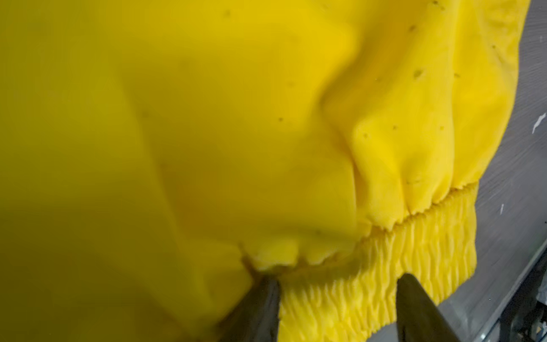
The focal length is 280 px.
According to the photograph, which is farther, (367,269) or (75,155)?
(367,269)

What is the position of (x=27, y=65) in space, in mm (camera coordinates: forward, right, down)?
(64, -46, -20)

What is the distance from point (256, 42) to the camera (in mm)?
74

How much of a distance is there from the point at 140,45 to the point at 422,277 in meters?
0.140

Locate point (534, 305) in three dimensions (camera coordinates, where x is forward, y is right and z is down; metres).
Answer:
(0.269, 0.275, 0.135)

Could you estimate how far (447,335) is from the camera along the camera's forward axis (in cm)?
6.5

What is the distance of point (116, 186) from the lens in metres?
0.079

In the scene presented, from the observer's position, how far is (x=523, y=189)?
226 mm

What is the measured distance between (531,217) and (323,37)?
1.042ft

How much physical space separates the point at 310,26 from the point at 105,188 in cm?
6.4

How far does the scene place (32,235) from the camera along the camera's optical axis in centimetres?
7.6

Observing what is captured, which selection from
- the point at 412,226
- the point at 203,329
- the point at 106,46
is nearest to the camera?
the point at 106,46

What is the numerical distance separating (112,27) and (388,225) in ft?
0.355

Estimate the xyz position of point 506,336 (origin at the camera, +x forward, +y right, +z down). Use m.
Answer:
(0.251, 0.221, 0.148)

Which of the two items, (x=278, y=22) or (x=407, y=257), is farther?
(x=407, y=257)

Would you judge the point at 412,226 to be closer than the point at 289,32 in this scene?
No

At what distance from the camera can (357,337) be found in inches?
4.73

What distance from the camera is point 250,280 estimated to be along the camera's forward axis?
100 millimetres

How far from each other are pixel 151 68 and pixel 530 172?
0.313m

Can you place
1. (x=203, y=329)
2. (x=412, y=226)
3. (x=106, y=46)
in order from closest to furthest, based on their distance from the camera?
(x=106, y=46) < (x=203, y=329) < (x=412, y=226)

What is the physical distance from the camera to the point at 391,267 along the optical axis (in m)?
0.119

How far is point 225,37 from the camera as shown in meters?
0.072
